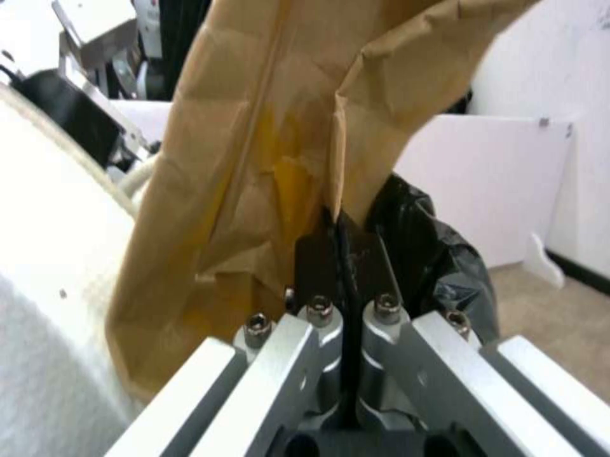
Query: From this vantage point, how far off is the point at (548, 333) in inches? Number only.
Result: 33
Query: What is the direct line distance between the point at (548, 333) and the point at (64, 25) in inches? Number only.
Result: 43
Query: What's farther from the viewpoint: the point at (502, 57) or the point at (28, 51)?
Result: point at (502, 57)
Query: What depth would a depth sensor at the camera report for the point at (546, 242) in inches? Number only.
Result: 46
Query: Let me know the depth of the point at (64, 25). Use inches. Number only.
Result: 8
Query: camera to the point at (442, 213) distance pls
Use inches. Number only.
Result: 37
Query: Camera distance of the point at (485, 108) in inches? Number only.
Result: 55
